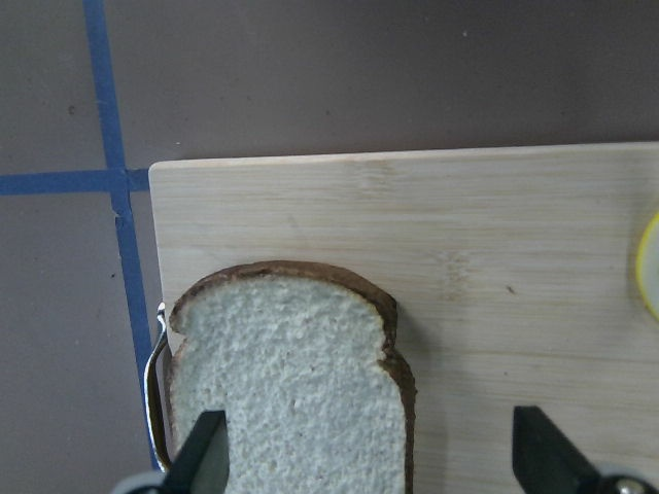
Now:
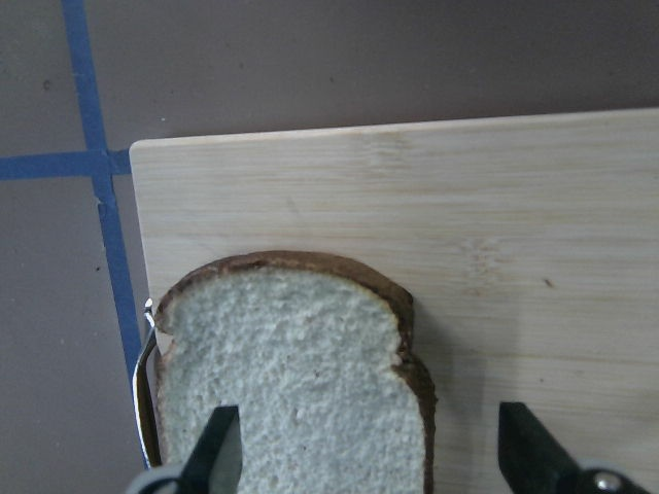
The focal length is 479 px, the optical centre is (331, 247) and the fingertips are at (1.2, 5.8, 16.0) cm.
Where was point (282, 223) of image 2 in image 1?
[284, 237]
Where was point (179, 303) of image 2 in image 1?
[192, 306]
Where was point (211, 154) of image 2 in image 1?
[222, 176]
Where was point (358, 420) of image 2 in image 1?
[348, 409]
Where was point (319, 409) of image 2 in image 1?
[314, 399]
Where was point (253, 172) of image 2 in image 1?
[259, 191]
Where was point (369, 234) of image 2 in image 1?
[359, 246]
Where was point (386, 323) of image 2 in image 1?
[373, 324]
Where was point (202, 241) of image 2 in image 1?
[212, 251]
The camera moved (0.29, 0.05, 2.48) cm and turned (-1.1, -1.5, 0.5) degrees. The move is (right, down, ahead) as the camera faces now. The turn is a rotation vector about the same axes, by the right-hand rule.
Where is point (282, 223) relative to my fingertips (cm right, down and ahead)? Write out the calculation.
In image 1: (284, 237)
Lens distortion: small
Without the rotation = (284, 237) rotated by (1.1, 1.5, -0.5) degrees = (296, 228)
Parallax in x = 296 - 282 = 14 px
Pixels from centre = 296 - 331 = -35 px
Depth = (focal length * move right - pixels from centre * move ahead) / parallax = (479 * 0.29 - (-35) * 2.48) / 14 = (138.91 - (-86.8)) / 14 = 225.71 / 14 = 16.1 cm
Right of the camera = (x - centre x) * depth / focal length = (282 - 331) * 16.1 / 479 = -1.6 cm
Down from the camera = (y - centre y) * depth / focal length = (223 - 247) * 16.1 / 479 = -0.8 cm
From the fingertips = (right, down, depth) - fingertips = (-1.6, -0.8, 16.1) - (1.2, 5.8, 16.0) = (-2.8, -6.6, 0.1) cm
Is that point where the fingertips would close? no
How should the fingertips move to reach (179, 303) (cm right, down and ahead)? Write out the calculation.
In image 1: (192, 306)
Lens distortion: small
Without the rotation = (192, 306) rotated by (1.1, 1.5, -0.5) degrees = (206, 297)
Parallax in x = 206 - 179 = 27 px
Pixels from centre = 206 - 331 = -125 px
Depth = (focal length * move right - pixels from centre * move ahead) / parallax = (479 * 0.29 - (-125) * 2.48) / 27 = (138.91 - (-310)) / 27 = 448.91 / 27 = 16.6 cm
Right of the camera = (x - centre x) * depth / focal length = (179 - 331) * 16.6 / 479 = -5.3 cm
Down from the camera = (y - centre y) * depth / focal length = (303 - 247) * 16.6 / 479 = 1.9 cm
From the fingertips = (right, down, depth) - fingertips = (-5.3, 1.9, 16.6) - (1.2, 5.8, 16.0) = (-6.5, -3.9, 0.6) cm
Is that point where the fingertips would close? no
